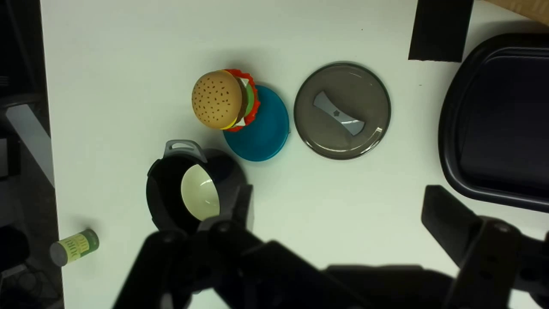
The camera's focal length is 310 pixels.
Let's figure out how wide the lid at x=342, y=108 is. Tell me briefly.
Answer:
The true width of the lid at x=342, y=108 is 113 mm.
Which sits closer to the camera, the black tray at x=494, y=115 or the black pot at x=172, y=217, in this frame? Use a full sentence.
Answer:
In the comparison between the black tray at x=494, y=115 and the black pot at x=172, y=217, the closer to the camera is the black tray.
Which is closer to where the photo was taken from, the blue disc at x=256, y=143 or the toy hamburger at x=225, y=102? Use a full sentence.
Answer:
Checking the blue disc at x=256, y=143 against the toy hamburger at x=225, y=102, the one with less depth is the toy hamburger.
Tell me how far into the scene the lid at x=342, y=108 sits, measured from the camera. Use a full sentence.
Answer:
The estimated depth of the lid at x=342, y=108 from the camera is 374 mm.
